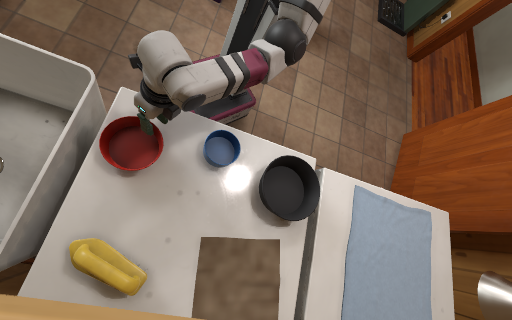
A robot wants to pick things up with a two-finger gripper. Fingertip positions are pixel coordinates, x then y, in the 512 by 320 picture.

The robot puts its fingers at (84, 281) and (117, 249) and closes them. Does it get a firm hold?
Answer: Yes

